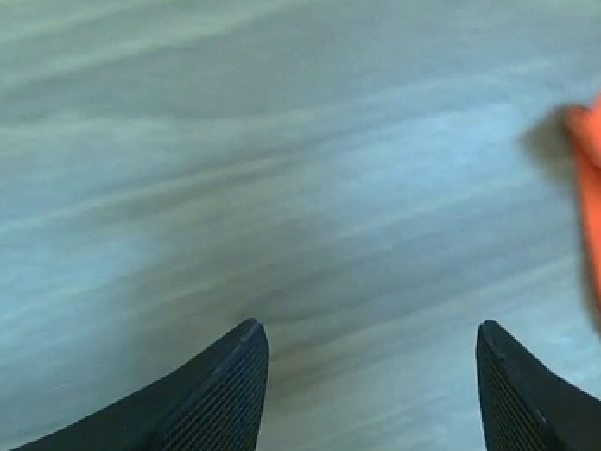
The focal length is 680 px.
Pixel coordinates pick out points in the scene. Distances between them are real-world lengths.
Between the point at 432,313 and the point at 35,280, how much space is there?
0.371ft

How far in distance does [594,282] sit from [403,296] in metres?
0.067

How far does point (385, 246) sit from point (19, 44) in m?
0.114

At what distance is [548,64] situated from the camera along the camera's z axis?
21.4cm

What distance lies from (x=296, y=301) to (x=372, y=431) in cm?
4.6

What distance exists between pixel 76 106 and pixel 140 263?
46 mm

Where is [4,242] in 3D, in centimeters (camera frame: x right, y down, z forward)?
(-7.7, 0.5, 19.0)

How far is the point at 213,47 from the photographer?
19.9 cm

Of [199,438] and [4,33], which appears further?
[4,33]

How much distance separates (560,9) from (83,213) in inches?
6.29

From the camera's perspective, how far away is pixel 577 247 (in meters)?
0.214

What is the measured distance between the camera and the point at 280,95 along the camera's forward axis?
201mm

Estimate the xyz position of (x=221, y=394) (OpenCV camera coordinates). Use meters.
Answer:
(-0.013, 0.029, 0.118)

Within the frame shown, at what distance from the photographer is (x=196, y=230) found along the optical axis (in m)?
0.197

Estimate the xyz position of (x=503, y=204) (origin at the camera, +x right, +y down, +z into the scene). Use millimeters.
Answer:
(65, -7, 211)

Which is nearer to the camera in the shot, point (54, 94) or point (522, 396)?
point (522, 396)

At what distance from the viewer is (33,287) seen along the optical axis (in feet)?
0.627

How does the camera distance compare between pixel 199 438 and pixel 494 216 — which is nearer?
pixel 199 438

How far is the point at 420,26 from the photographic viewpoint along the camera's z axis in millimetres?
207

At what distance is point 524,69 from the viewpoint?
0.212m

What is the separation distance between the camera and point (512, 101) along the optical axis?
211 mm
